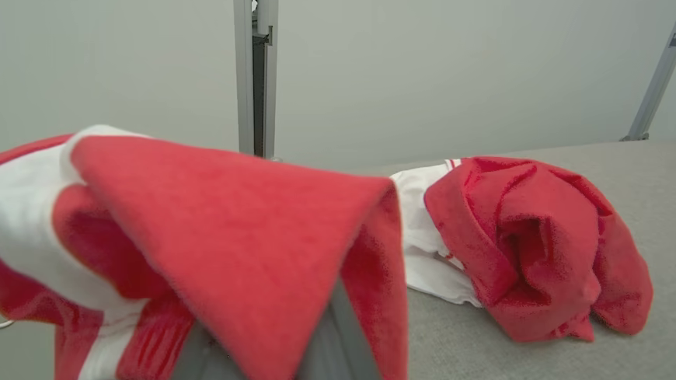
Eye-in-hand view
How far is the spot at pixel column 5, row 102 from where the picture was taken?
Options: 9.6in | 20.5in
20.5in

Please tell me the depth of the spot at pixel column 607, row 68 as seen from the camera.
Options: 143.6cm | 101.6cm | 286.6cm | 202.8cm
101.6cm

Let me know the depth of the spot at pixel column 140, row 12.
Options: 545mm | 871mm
545mm

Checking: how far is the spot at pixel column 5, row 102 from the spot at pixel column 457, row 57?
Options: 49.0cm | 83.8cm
83.8cm

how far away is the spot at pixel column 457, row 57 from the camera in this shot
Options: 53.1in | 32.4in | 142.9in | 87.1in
32.4in

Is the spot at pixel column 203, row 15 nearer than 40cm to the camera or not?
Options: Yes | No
No

